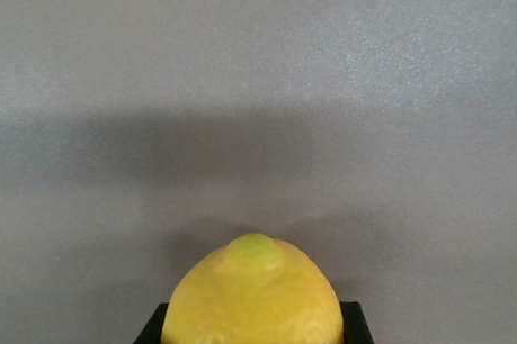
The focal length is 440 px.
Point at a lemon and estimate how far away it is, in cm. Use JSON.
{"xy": [253, 342], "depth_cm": 11.7}
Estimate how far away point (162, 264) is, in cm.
18.5
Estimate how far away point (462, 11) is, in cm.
16.9
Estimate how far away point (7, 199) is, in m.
0.18
